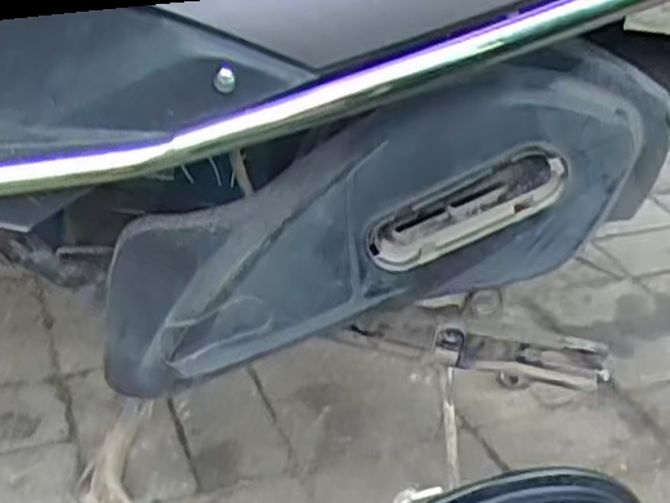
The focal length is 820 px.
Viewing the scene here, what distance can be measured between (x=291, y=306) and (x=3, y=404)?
0.445 metres

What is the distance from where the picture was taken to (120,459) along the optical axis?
0.710m

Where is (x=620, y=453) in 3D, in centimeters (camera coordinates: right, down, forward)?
(31.6, 22.4, 91.5)

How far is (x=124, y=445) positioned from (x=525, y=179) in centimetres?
42.6

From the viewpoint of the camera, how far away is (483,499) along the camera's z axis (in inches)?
18.47

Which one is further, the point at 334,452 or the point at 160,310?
the point at 334,452

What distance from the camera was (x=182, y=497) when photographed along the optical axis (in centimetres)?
77.3

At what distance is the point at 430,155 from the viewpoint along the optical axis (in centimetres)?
50.3

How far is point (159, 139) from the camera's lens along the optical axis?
0.471 metres

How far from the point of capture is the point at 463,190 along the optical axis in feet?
1.639

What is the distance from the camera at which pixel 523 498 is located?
0.475 m

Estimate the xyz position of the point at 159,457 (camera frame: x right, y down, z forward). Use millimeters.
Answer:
(-173, 202, 798)

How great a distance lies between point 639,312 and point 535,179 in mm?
770

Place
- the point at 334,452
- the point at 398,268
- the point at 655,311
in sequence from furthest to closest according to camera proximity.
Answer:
the point at 655,311
the point at 334,452
the point at 398,268

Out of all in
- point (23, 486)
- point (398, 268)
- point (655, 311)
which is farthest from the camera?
point (655, 311)

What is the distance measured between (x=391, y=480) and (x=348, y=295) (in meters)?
0.351

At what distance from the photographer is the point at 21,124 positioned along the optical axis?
20.15 inches

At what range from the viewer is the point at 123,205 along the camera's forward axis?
0.635m

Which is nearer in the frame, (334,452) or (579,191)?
(579,191)

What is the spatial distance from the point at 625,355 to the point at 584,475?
61.0cm

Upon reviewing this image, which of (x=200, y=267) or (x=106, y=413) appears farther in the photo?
(x=106, y=413)

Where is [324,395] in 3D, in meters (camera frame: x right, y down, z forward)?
(-0.013, 0.166, 0.945)

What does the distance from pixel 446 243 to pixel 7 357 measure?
60.0 centimetres
